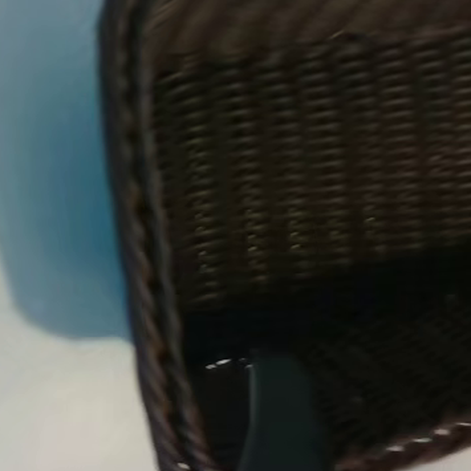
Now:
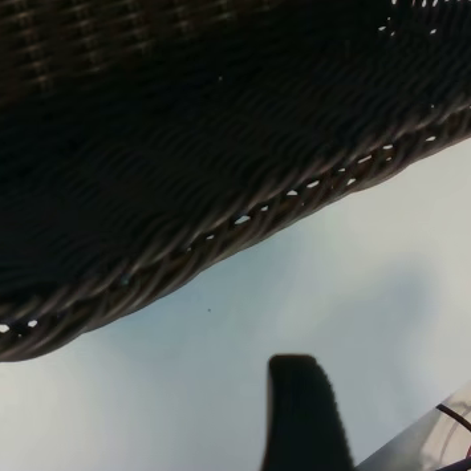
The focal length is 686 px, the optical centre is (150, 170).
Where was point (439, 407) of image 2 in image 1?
out of view
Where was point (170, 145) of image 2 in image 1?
[360, 352]
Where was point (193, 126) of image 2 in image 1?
[378, 337]
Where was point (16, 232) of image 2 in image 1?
[237, 405]
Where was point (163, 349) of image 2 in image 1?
out of view
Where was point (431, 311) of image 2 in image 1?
out of view
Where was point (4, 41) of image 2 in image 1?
[244, 245]
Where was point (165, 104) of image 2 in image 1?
[353, 308]
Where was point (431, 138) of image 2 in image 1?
out of view
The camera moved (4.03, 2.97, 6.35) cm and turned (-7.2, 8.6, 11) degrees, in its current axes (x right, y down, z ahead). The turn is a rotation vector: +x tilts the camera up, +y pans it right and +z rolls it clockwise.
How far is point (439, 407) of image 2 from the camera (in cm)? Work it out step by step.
Same point in image 1: out of view, so can't triangulate
Depth ~ 33.8 cm
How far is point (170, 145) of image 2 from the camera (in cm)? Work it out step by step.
Same point in image 1: (360, 352)
Lens distortion: small
Without the rotation = (360, 352) rotated by (7.2, -8.6, -11) degrees = (270, 227)
Shift in x = 270 - 170 = 100 px
Pixels from centre = 270 - 150 = 120 px
Depth = (focal length * move right - pixels from centre * move ahead) / shift = (686 * 4.03 - 120 * 6.35) / 100 = (2764.58 - 762) / 100 = 2002.58 / 100 = 20.0 cm
